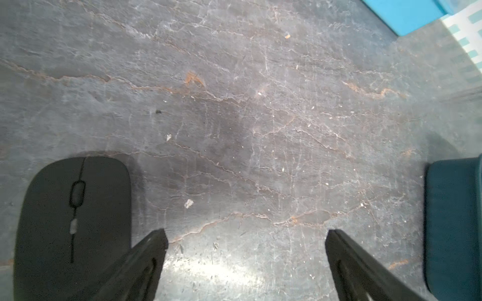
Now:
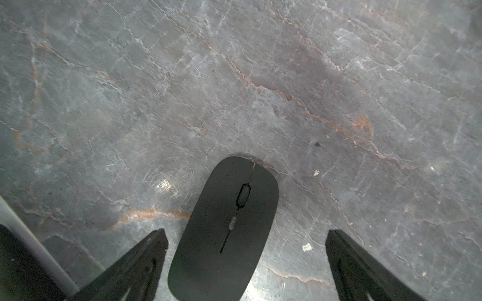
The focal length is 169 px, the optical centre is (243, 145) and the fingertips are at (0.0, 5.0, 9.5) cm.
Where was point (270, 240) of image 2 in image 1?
[148, 218]
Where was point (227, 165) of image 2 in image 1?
[46, 174]
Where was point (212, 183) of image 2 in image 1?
[31, 201]
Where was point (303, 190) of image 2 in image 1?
[162, 158]
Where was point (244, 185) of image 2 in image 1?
[75, 183]
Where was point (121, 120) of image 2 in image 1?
out of view
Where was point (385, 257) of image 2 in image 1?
[253, 173]
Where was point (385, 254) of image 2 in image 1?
[253, 171]
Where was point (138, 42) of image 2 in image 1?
out of view
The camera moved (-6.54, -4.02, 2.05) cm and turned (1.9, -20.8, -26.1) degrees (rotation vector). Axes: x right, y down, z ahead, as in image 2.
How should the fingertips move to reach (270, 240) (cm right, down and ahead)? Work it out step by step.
Match in image 1: (148, 218)
Lens distortion: small
Without the rotation = (148, 218) rotated by (-1.9, 20.8, 26.1) degrees = (196, 183)
Shift in x = 196 - 270 = -74 px
Pixels from centre = 196 - 243 = -47 px
Depth = (focal length * move right - pixels from centre * move ahead) / shift = (169 * (-6.54) - (-47) * 2.05) / (-74) = (-1105.26 - (-96.35)) / (-74) = -1008.91 / (-74) = 13.6 cm
Right of the camera ≈ 2.2 cm
Down from the camera ≈ 7.2 cm
From the fingertips = (right, down, depth) - fingertips = (2.2, 7.2, 13.6) - (0.0, 5.0, 9.5) = (2.2, 2.2, 4.1) cm
Between the fingers? no
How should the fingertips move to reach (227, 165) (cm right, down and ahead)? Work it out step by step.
Match in image 1: (46, 174)
Lens distortion: small
Without the rotation = (46, 174) rotated by (-1.9, 20.8, 26.1) degrees = (154, 116)
Shift in x = 154 - 227 = -73 px
Pixels from centre = 154 - 243 = -89 px
Depth = (focal length * move right - pixels from centre * move ahead) / shift = (169 * (-6.54) - (-89) * 2.05) / (-73) = (-1105.26 - (-182.45)) / (-73) = -922.81 / (-73) = 12.6 cm
Right of the camera = (x - centre x) * depth / focal length = (227 - 243) * 12.6 / 169 = -1.2 cm
Down from the camera = (y - centre y) * depth / focal length = (165 - 145) * 12.6 / 169 = 1.5 cm
From the fingertips = (right, down, depth) - fingertips = (-1.2, 1.5, 12.6) - (0.0, 5.0, 9.5) = (-1.2, -3.5, 3.1) cm
Between the fingers? no
